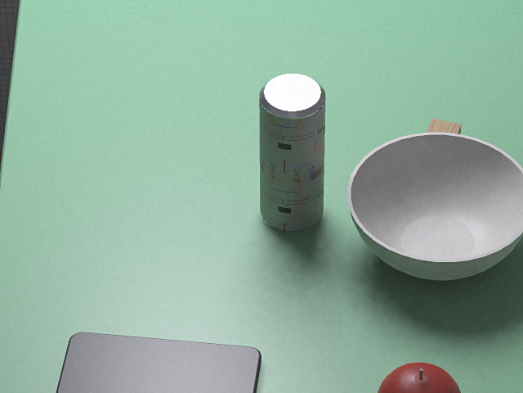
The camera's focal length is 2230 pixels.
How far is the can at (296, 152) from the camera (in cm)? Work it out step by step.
True span ≈ 5.2 cm
Opposite edges: (260, 152), (324, 152)
Span in the image = 324 − 260 = 64 px
Distance from the camera = focal length × true span / span in the image = 2230 × 5.2 / 64 = 181.2 cm
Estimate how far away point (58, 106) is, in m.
1.97
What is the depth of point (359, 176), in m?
1.83
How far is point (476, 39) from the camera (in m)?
2.03
